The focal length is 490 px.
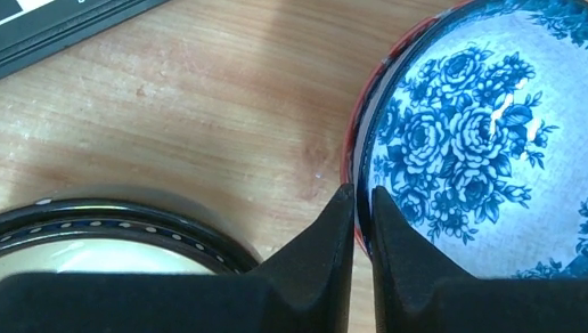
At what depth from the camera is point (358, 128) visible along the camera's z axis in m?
0.15

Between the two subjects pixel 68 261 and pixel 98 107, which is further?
pixel 98 107

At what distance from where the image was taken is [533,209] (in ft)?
0.60

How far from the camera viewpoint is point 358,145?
5.65 inches

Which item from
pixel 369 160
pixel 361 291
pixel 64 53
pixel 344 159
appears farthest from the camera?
pixel 361 291

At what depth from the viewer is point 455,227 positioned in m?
0.18

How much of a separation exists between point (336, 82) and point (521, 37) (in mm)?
80

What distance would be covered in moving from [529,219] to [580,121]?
0.04 metres

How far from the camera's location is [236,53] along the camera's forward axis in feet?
0.67

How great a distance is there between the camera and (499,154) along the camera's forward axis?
18.0cm

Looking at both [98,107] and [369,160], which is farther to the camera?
[98,107]

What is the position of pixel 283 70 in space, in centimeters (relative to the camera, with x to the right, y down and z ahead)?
(-0.4, -4.1, 20.9)

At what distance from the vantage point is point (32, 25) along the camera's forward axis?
0.18 m

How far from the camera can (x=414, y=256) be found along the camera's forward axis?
89 mm

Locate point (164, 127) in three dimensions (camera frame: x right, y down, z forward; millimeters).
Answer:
(-52, -17, 210)

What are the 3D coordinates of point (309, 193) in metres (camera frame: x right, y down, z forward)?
(0.008, 0.012, 0.225)

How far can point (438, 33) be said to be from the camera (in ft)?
0.45

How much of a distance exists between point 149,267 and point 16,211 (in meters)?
0.04

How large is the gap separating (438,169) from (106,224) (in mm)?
110

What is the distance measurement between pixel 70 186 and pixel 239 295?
19.6 cm

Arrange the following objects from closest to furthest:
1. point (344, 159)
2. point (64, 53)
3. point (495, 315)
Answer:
1. point (495, 315)
2. point (344, 159)
3. point (64, 53)

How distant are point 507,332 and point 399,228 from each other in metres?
0.07

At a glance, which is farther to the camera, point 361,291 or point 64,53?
point 361,291
